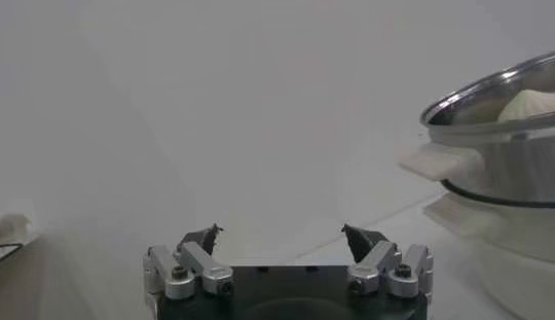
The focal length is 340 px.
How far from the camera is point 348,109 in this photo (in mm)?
643

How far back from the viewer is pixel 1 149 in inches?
23.24

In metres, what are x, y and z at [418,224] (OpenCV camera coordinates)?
(0.254, 0.116, 0.619)

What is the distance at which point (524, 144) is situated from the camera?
0.874 ft

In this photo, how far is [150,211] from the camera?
0.646 m

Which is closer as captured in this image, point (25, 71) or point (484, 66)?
point (25, 71)

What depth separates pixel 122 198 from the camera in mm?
635

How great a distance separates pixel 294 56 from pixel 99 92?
1.170 ft

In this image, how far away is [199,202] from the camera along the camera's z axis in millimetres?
652

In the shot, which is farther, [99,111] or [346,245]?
[346,245]

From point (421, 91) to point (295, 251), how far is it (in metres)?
0.398

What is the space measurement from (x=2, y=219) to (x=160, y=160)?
0.995ft

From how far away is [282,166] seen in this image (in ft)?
2.140

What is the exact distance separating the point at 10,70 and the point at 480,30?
0.851 m

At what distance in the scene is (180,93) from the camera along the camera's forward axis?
60.3cm

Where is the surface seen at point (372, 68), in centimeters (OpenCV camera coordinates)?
(17.6, -16.9, 63.1)

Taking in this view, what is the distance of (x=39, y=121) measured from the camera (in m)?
0.587

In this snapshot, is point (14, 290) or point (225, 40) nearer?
point (225, 40)

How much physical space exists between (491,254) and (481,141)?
134mm

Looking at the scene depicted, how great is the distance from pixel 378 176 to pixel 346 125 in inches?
4.85

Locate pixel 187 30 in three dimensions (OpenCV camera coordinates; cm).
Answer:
(-15.8, -22.7, 58.2)
